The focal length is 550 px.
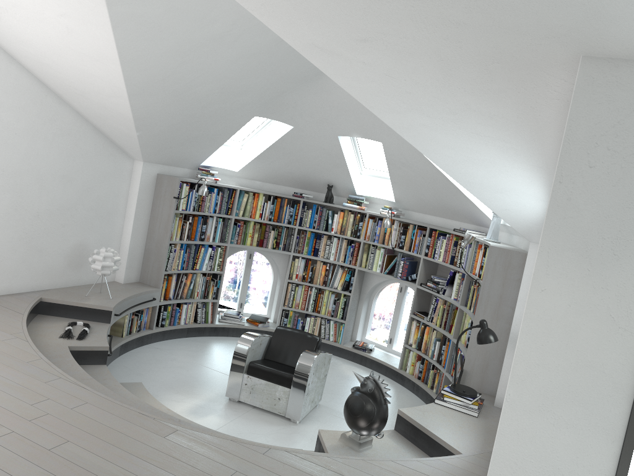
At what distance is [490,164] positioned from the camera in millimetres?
3746

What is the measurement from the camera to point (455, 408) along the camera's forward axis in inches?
180

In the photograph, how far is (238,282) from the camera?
81.6 feet

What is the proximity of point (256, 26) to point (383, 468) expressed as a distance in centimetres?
338

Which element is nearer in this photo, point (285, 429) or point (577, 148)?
point (577, 148)

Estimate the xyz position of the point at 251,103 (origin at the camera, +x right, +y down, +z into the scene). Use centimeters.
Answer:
(-70, -126, 586)

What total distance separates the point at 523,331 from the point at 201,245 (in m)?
5.11

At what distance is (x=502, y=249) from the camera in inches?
200

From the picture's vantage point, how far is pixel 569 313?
2554 mm

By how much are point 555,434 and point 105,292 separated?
4.91 meters

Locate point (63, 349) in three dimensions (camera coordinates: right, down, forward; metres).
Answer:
(-2.17, 1.09, 4.70)

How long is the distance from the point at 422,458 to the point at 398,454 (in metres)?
0.41

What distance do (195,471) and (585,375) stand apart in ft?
6.67

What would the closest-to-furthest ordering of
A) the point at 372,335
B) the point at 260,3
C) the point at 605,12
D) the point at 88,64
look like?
1. the point at 605,12
2. the point at 260,3
3. the point at 88,64
4. the point at 372,335

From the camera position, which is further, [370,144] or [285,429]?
[370,144]

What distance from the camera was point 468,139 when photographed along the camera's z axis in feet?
11.6

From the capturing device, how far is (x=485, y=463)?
370 cm

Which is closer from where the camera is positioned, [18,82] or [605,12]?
[605,12]

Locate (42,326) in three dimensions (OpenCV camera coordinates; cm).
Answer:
(-256, 98, 513)

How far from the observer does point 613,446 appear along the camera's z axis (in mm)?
2476

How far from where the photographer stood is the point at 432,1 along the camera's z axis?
8.38ft

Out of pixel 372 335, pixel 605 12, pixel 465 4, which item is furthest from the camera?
pixel 372 335

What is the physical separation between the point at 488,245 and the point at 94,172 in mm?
4245
